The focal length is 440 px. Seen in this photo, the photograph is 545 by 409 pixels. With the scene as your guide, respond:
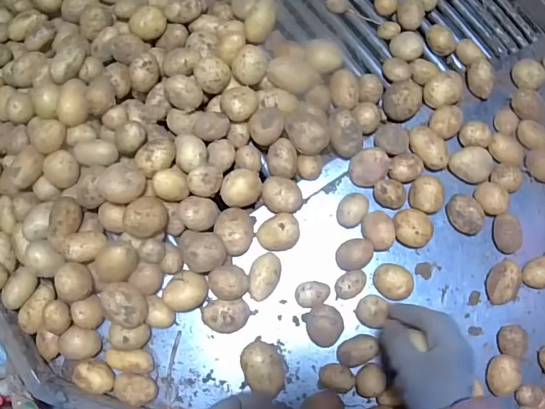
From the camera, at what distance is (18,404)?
42.2cm

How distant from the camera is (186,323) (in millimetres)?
526

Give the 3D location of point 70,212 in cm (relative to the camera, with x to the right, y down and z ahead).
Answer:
(-24.8, 0.1, 49.6)

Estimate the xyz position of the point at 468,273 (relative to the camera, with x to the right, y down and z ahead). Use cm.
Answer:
(26.5, 8.9, 54.7)

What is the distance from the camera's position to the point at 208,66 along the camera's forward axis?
1.734 ft

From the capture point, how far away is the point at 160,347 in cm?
51.9

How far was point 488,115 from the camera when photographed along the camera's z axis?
23.68 inches

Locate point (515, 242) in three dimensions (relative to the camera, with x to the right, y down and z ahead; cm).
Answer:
(32.9, 4.4, 53.0)

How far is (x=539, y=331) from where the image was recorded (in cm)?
52.2

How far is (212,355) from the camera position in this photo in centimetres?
51.6

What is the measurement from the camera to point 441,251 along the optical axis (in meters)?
0.557

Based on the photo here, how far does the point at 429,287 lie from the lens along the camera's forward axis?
545mm

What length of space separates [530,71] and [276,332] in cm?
54.8

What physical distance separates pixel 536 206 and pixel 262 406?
0.476 m

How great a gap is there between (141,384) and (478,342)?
1.454 ft
